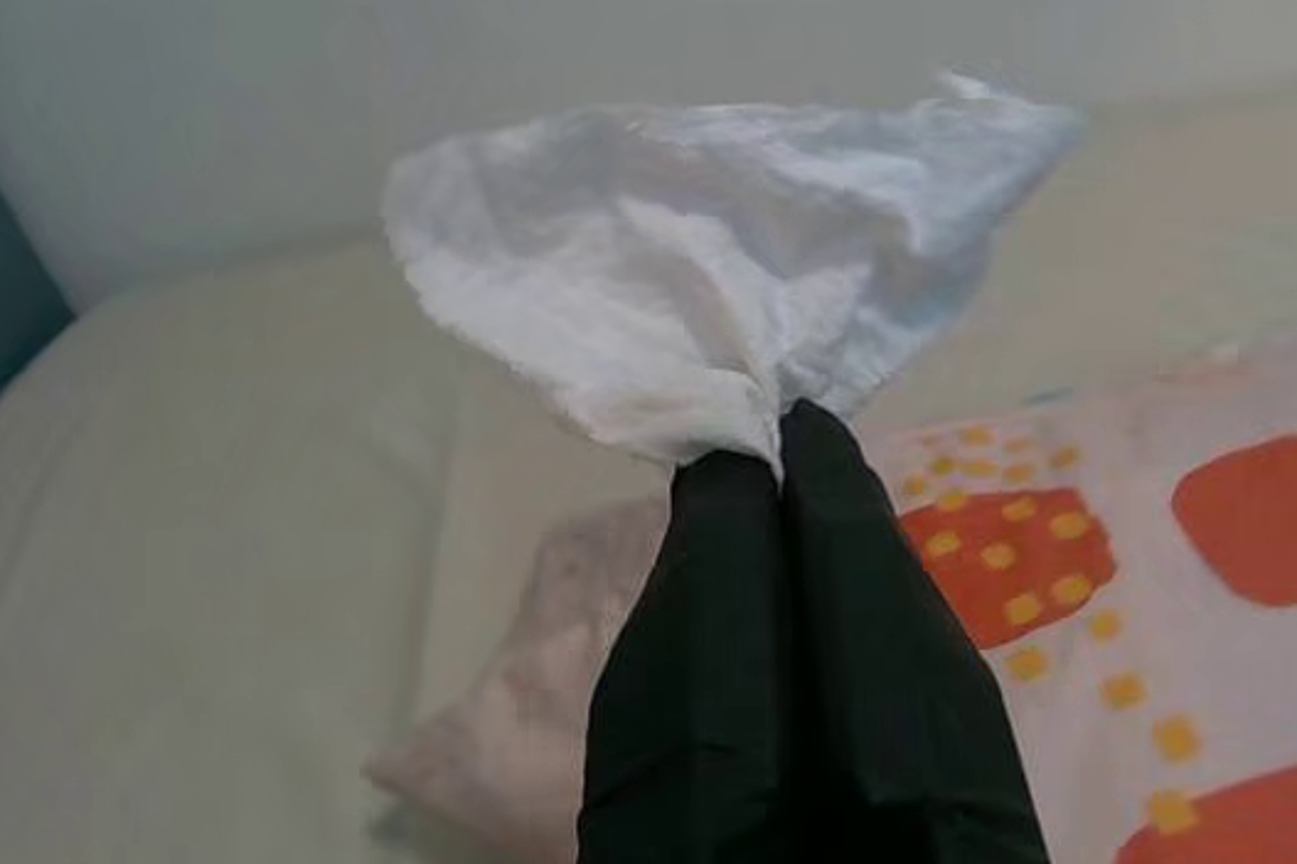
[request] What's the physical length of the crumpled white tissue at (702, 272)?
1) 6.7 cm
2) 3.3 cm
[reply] 1) 6.7 cm
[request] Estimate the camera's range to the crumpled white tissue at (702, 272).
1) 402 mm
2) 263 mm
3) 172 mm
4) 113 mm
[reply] 4) 113 mm
